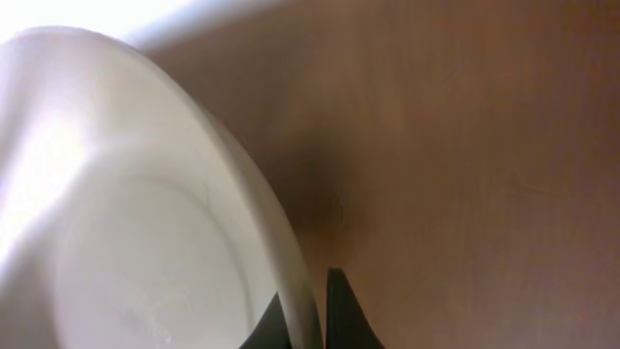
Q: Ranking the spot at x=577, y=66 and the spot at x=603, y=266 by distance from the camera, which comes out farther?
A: The spot at x=577, y=66 is more distant.
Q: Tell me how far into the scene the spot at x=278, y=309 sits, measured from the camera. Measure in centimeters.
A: Roughly 7.1 centimetres.
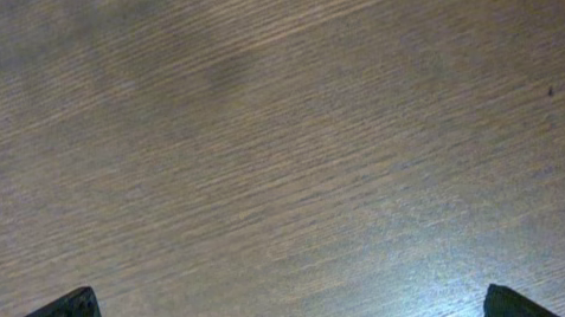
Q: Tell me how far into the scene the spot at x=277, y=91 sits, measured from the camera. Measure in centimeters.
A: Roughly 21.3 centimetres.
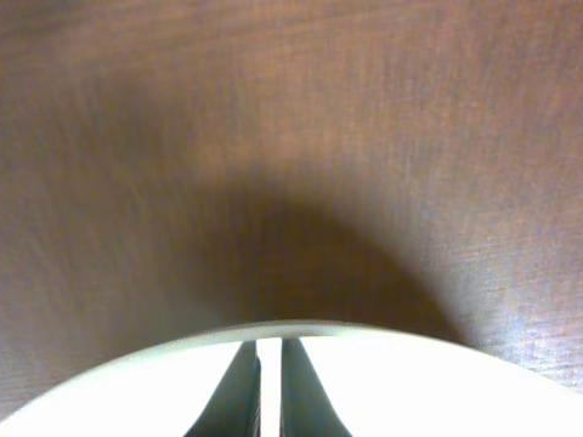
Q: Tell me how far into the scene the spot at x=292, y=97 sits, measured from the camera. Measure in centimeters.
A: Roughly 12.0 centimetres.
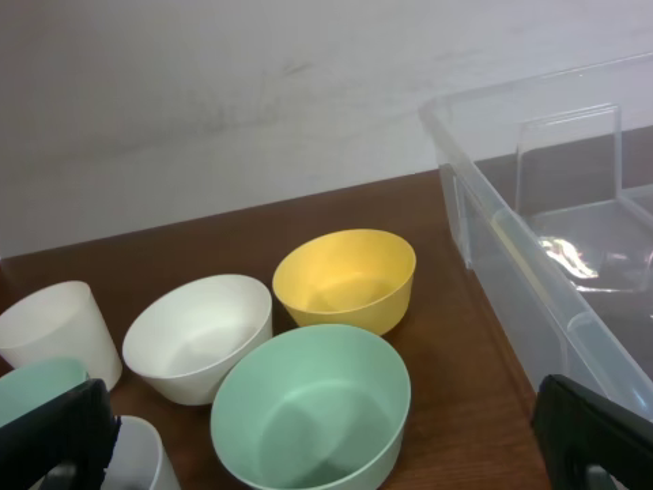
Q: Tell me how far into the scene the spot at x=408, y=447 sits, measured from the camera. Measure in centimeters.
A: Roughly 26.8 centimetres.
